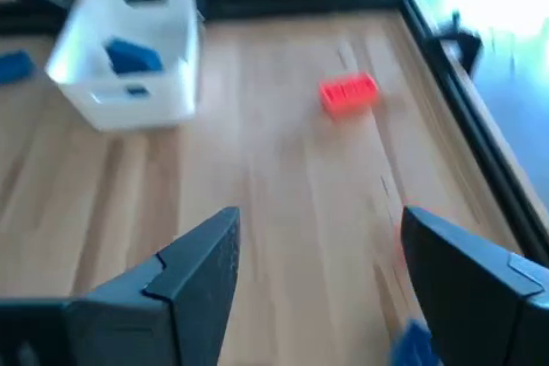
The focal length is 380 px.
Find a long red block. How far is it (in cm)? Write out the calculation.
Pixel: (347, 92)
Endpoints: (322, 99), (378, 87)
Span in pixels = sqrt((378 - 322)**2 + (99 - 87)**2) = 57 px
Physical span ~ 7.0 cm
Distance = focal length * physical span / span in pixels = 380 * 7.0 / 57 = 46.7 cm
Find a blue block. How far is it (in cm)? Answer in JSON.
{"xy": [4, 69], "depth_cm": 48.6}
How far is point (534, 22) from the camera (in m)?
2.09
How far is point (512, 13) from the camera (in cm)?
213.8
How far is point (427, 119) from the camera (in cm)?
45.7
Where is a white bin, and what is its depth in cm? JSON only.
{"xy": [156, 23], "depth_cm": 54.2}
